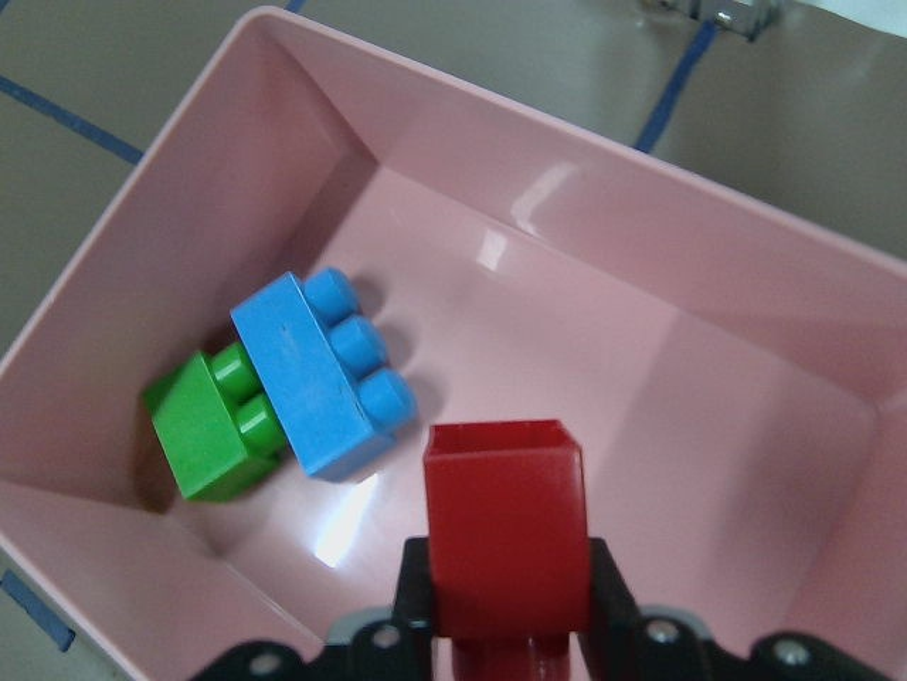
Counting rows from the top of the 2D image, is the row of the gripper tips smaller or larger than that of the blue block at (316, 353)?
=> larger
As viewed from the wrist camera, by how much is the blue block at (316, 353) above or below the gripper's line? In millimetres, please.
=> 34 up
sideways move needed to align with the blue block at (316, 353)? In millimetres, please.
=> 80 left
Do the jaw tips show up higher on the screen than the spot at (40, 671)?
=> yes
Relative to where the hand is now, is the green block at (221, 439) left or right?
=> left
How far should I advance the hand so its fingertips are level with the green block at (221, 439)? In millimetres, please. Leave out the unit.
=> 157
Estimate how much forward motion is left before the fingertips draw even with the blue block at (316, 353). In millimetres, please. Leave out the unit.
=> 162
